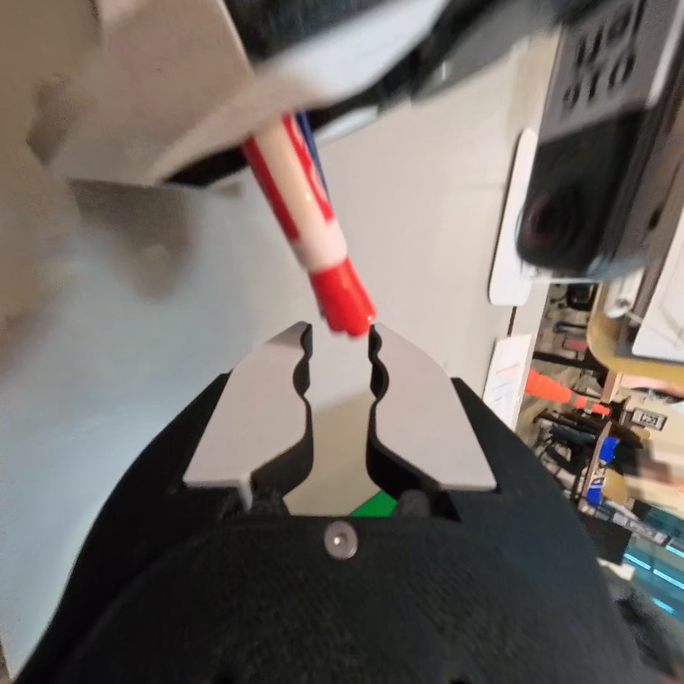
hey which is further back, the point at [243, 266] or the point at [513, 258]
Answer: point at [513, 258]
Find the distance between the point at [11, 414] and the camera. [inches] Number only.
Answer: 4.8
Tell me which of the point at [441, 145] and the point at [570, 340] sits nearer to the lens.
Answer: point at [441, 145]
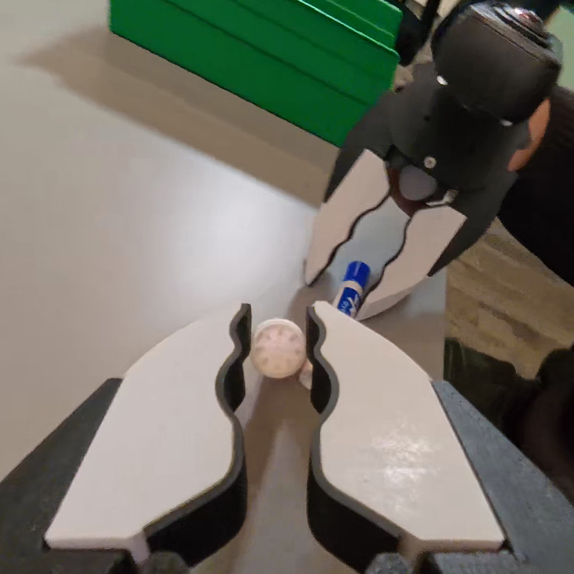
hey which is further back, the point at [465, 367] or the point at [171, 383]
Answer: point at [465, 367]
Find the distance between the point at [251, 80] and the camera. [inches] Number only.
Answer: 18.3
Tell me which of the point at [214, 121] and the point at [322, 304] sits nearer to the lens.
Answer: point at [322, 304]
